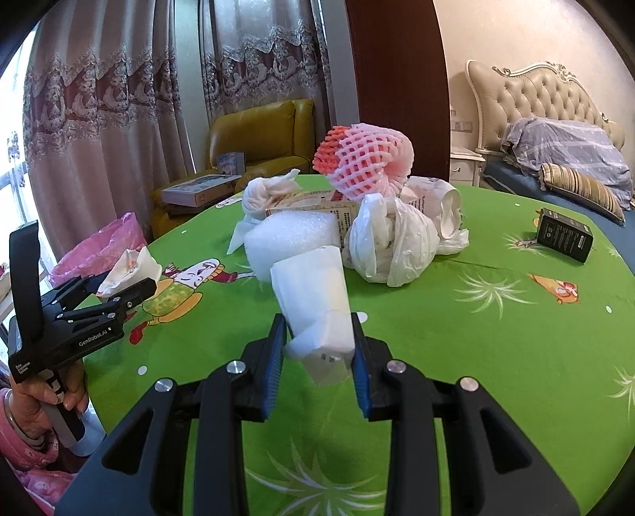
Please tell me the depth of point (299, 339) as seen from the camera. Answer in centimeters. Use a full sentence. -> Point (299, 339) lies at roughly 9.7 centimeters from the camera.
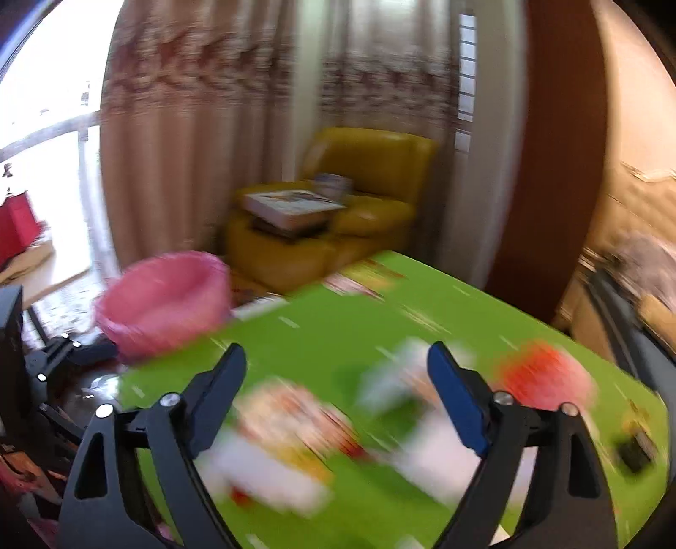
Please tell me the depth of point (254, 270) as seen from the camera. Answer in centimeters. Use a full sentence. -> Point (254, 270) lies at roughly 120.4 centimeters from the camera.
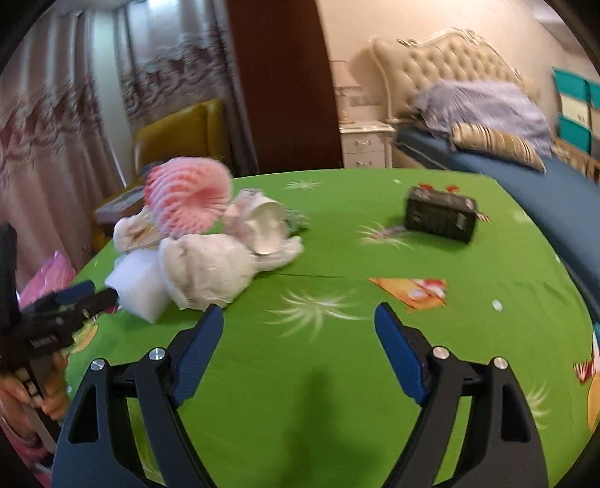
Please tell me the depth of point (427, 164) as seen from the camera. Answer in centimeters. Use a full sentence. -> Point (427, 164) lies at roughly 117.0 centimeters from the camera.
